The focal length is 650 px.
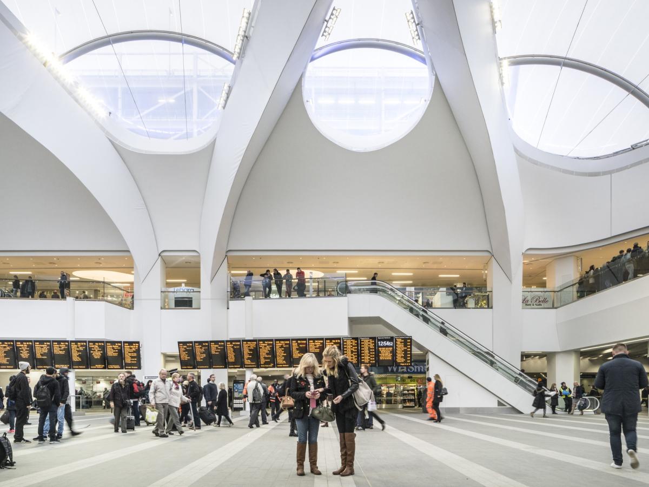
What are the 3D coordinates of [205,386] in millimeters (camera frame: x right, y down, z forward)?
(-3459, 4168, 19016)

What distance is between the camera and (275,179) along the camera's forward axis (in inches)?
1153

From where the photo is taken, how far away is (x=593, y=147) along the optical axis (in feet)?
104

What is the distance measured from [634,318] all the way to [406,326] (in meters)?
8.31

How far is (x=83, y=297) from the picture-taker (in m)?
27.7

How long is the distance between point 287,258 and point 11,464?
2420cm

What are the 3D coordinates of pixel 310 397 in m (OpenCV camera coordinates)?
(-0.18, 1.90, 8.08)

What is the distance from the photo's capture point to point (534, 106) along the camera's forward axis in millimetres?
31734

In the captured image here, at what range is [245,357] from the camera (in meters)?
26.9

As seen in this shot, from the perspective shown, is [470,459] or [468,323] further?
[468,323]

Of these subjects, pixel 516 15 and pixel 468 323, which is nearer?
pixel 516 15

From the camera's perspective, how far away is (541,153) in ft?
98.7

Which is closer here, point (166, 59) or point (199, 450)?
point (199, 450)

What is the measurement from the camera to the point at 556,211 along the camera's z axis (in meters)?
30.9

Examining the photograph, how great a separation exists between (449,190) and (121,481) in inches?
955

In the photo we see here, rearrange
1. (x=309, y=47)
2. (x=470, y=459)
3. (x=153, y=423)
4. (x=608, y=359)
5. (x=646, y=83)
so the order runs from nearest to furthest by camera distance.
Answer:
(x=470, y=459)
(x=153, y=423)
(x=309, y=47)
(x=646, y=83)
(x=608, y=359)

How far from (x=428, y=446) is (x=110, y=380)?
938 inches

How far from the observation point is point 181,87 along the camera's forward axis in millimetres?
29297

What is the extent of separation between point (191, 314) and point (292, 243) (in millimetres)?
5739

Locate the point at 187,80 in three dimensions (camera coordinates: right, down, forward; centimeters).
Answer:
(-614, -728, 2922)

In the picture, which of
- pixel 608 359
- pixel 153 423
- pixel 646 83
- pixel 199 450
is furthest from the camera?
pixel 608 359

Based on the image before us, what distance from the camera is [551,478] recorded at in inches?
290

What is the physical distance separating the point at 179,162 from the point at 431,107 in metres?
10.8
